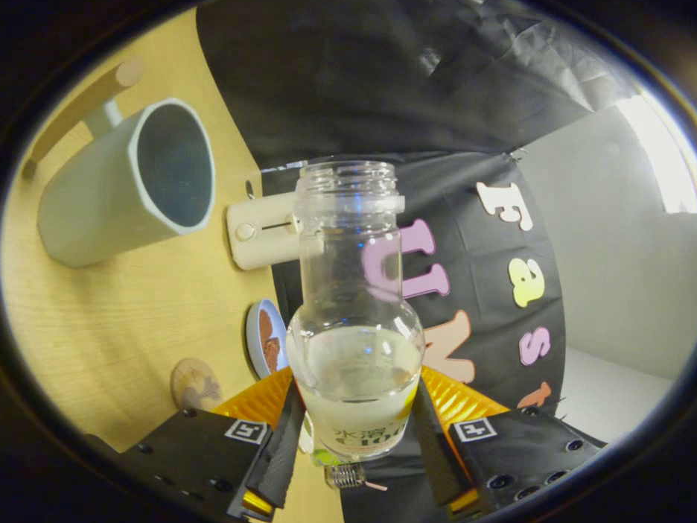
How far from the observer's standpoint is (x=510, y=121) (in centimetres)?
89.3

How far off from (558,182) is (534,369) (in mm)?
1372

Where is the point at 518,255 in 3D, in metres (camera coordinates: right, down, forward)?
(0.884, -0.045, 1.054)

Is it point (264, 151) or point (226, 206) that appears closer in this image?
point (226, 206)

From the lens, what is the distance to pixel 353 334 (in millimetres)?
90

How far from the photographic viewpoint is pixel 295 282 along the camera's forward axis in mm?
876

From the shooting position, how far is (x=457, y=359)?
837mm

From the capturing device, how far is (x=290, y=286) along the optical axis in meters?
0.871

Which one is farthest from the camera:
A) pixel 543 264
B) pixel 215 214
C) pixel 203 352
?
pixel 543 264

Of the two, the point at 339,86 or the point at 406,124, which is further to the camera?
the point at 406,124

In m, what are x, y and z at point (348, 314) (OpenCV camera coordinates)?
(0.000, 0.023, 0.092)

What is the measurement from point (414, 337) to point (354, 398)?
0.130ft

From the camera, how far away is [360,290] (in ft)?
0.303

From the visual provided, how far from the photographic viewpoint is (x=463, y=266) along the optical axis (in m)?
0.983

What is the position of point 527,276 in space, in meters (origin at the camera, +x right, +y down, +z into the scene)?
(0.920, 0.079, 1.015)

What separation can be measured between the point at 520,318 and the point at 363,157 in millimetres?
1206

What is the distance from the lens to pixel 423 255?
0.978 metres

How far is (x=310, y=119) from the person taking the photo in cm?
80.8

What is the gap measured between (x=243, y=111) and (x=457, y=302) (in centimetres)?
118.4

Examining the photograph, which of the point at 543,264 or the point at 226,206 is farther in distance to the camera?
the point at 543,264

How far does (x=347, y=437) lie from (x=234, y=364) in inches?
11.50

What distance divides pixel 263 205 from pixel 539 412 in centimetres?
52.1

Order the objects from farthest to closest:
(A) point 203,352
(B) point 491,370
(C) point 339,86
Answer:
(B) point 491,370 > (C) point 339,86 > (A) point 203,352
